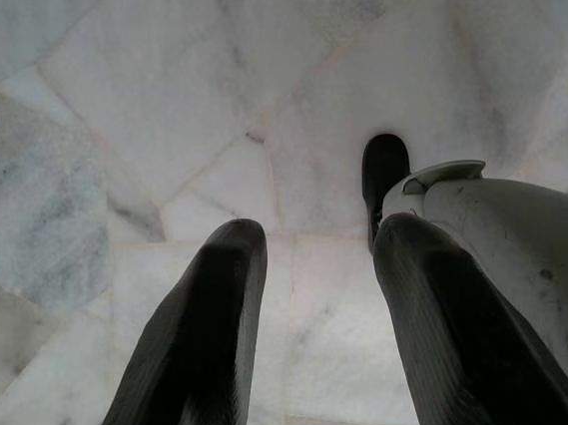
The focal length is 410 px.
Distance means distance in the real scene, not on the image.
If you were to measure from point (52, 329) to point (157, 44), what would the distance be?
0.524 meters

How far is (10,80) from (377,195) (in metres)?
0.618

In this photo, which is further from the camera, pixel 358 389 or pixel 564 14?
pixel 358 389

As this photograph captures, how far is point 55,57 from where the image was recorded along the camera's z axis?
0.650 m

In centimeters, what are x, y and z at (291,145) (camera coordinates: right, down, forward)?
(1.3, -10.4, 62.5)

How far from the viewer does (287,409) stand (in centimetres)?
68.9

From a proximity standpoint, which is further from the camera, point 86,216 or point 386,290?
point 86,216

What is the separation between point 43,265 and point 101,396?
0.833 ft

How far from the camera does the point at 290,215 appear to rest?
2.107 feet

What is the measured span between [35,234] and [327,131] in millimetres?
527

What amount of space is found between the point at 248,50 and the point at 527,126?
42.7cm

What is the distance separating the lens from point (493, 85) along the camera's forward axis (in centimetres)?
57.8

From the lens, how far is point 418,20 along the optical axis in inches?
22.73

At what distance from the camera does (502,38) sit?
56.8 centimetres

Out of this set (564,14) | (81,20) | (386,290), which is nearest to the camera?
(386,290)

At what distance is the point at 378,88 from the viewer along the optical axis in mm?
595

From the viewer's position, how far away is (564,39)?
55.9 centimetres

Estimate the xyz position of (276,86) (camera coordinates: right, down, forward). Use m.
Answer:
(-0.012, -0.191, 0.613)

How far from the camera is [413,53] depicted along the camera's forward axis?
1.915ft

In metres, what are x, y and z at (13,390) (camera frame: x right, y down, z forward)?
(-0.494, 0.326, 0.758)

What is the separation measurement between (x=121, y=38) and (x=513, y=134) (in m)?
0.613

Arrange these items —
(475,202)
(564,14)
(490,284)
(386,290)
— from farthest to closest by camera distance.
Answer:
(564,14) → (475,202) → (386,290) → (490,284)

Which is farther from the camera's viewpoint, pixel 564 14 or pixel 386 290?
pixel 564 14
